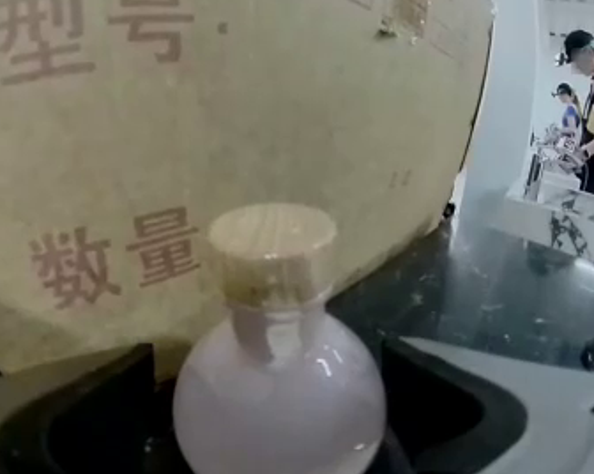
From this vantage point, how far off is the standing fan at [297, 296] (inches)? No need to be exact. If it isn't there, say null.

null

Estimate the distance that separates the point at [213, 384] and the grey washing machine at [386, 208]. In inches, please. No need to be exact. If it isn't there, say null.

null

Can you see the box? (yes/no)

yes

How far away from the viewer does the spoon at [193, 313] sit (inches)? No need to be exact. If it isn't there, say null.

null

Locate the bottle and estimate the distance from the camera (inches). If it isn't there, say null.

[280, 434], 3 inches

